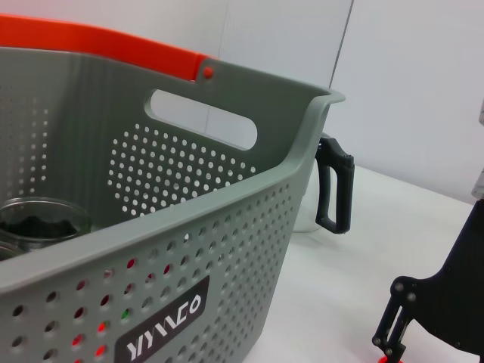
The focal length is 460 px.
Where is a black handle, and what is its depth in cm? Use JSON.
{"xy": [330, 154], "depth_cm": 50.8}
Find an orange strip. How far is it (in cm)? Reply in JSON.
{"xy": [20, 32], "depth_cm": 35.8}
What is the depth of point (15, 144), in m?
0.383
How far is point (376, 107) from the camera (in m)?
0.876
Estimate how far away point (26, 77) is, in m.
0.373
